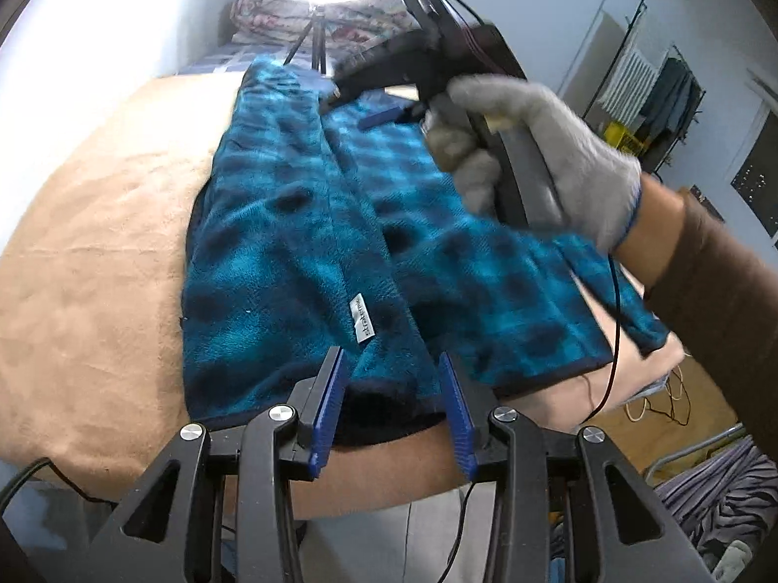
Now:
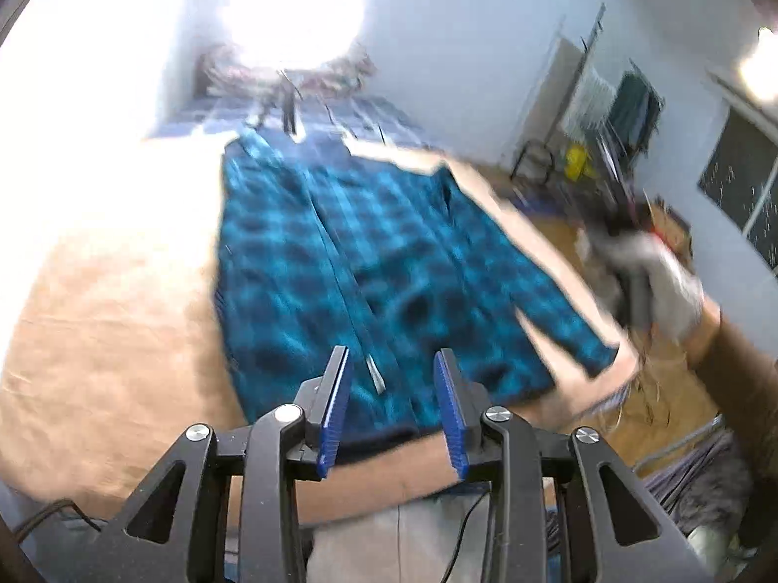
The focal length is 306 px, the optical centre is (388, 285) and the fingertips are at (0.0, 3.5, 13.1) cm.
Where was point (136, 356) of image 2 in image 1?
[109, 287]
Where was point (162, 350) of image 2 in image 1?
[138, 279]
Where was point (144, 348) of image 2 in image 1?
[120, 277]
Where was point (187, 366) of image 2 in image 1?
[162, 299]
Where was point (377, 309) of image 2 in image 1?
[400, 252]
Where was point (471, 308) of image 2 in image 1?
[521, 258]
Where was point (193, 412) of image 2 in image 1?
[160, 355]
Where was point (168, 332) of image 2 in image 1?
[149, 258]
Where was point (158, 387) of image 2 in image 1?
[126, 323]
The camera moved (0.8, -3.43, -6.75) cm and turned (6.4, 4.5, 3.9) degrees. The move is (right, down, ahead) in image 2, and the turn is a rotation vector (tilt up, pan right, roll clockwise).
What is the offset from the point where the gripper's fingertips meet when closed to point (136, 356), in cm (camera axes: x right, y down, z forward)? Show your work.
Same point in image 1: (109, 287)
Lens distortion: too large to triangulate
Depth by eye ≈ 21.5 cm
Right of the camera ≈ -24.6 cm
Down from the camera ≈ 6.9 cm
Offset = (right, down, depth) − fingertips = (-24.6, 6.9, 21.5) − (0.0, 3.5, 13.1) = (-24.6, 3.4, 8.4) cm
Between the fingers? no
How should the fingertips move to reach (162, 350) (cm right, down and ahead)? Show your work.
Same point in image 1: (138, 279)
Lens distortion: too large to triangulate
Depth by eye ≈ 23.2 cm
Right of the camera ≈ -22.0 cm
Down from the camera ≈ 6.3 cm
Offset = (right, down, depth) − fingertips = (-22.0, 6.3, 23.2) − (0.0, 3.5, 13.1) = (-22.0, 2.8, 10.1) cm
Between the fingers? no
